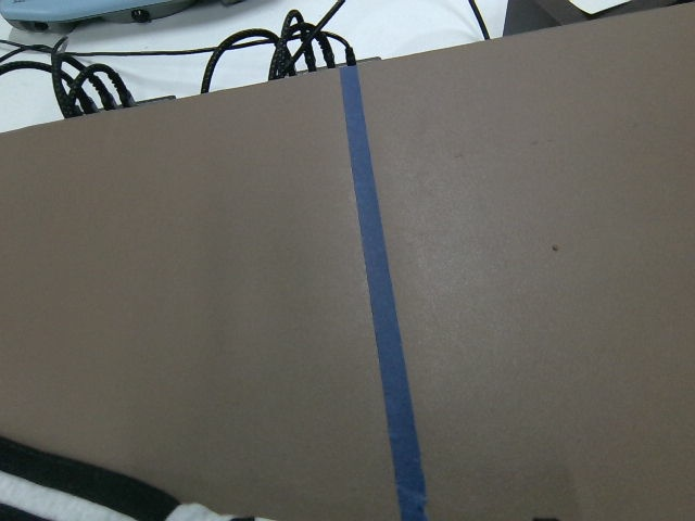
The nearer to the camera, of the point at (547, 230) and the point at (374, 107), is the point at (547, 230).
Seen from the camera, the point at (409, 244) lies at a depth of 8.9 in.
The point at (215, 174) lies at roughly 10.3 in from the camera.
The distance between the lens and the point at (450, 97) is 10.5 in.
The point at (167, 199) appears at a camera distance of 10.1 in.
Looking through the camera, the point at (558, 129) is about 9.7 in away.
